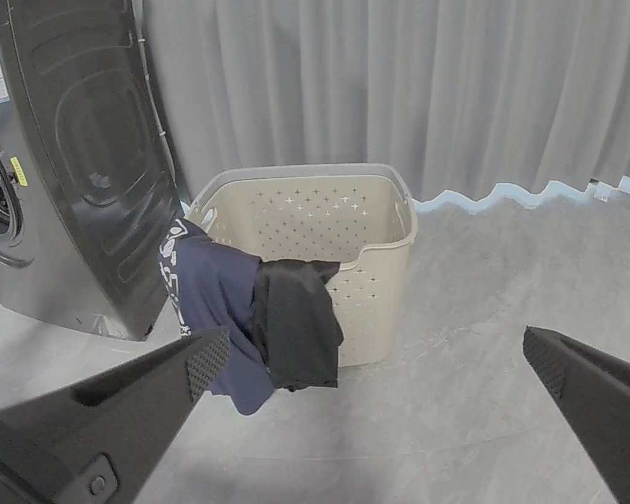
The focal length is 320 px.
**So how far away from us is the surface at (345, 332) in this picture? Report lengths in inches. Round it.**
23

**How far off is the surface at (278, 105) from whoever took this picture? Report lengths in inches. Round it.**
36

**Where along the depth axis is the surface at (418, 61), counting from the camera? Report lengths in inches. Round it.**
29

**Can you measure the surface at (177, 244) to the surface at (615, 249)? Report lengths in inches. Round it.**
47

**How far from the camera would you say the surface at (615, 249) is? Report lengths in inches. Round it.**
30

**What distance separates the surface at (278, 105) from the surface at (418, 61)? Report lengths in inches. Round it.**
17

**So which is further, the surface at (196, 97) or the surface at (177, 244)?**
surface at (196, 97)

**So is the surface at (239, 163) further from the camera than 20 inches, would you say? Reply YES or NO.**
YES

